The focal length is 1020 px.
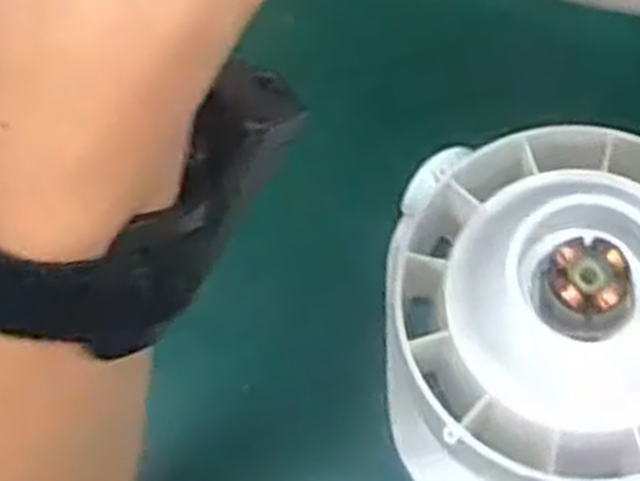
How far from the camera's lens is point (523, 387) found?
33.6 centimetres

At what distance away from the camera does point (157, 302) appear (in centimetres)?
23.5

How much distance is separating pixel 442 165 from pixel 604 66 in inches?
5.37

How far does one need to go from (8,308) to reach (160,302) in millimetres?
32

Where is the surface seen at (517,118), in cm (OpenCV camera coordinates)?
(9.5, -5.9, 48.2)

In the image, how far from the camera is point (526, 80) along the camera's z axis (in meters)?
0.475

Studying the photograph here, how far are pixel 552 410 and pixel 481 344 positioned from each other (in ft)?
0.103

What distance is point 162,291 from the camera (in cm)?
23.5

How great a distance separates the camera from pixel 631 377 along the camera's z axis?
334mm

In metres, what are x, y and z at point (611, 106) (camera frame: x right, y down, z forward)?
(0.138, -0.063, 0.468)

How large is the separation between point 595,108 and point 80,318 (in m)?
0.315

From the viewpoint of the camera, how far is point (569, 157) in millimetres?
370

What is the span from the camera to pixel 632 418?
0.330 metres

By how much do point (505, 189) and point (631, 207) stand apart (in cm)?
4.5

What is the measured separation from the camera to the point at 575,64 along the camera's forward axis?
0.469m

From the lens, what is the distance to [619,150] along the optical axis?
0.367 metres

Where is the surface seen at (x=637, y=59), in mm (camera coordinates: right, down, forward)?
(148, -84, 460)
